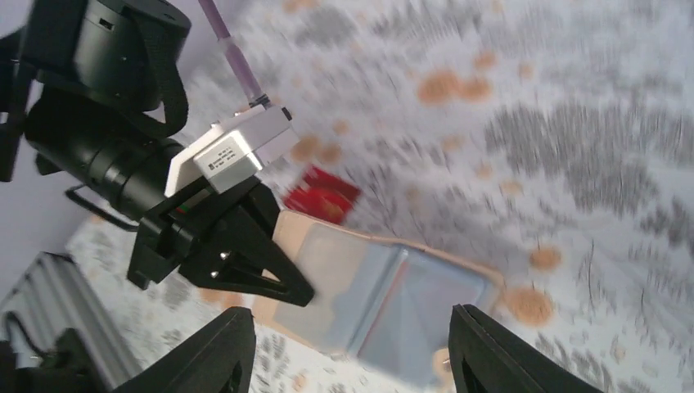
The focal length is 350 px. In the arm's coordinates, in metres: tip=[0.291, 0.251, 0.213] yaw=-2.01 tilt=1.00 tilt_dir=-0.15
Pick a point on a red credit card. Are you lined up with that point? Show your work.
Red credit card: at (324, 196)
Going straight down, the gripper lands at: (473, 366)
Error right in the image ≈ -0.134 m
Error up in the image ≈ 0.175 m
Image right, in the arm's axes = (cos(yaw), sin(yaw)) = (cos(-2.01), sin(-2.01)) = (-0.425, -0.905)
Image up, in the arm's axes = (-sin(yaw), cos(yaw)) = (0.905, -0.425)
Move = error right × image right + error up × image up = -0.134 × (-0.425, -0.905) + 0.175 × (0.905, -0.425) = (0.215, 0.047) m
New position = tip + move = (0.291, 0.251) + (0.215, 0.047) = (0.506, 0.298) m
Distance to move = √(0.215² + 0.047²) = 0.220 m
Lined up (within 0.02 m)? 0.220 ≥ 0.02, so no
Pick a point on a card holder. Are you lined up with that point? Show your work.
Card holder: at (391, 284)
Going straight down, the gripper lands at: (473, 366)
Error right in the image ≈ -0.034 m
Error up in the image ≈ 0.046 m
Image right, in the arm's axes = (cos(yaw), sin(yaw)) = (cos(-2.01), sin(-2.01)) = (-0.425, -0.905)
Image up, in the arm's axes = (-sin(yaw), cos(yaw)) = (0.905, -0.425)
Move = error right × image right + error up × image up = -0.034 × (-0.425, -0.905) + 0.046 × (0.905, -0.425) = (0.056, 0.011) m
New position = tip + move = (0.291, 0.251) + (0.056, 0.011) = (0.347, 0.262) m
Distance to move = √(0.056² + 0.011²) = 0.057 m
Lined up (within 0.02 m)? 0.057 ≥ 0.02, so no
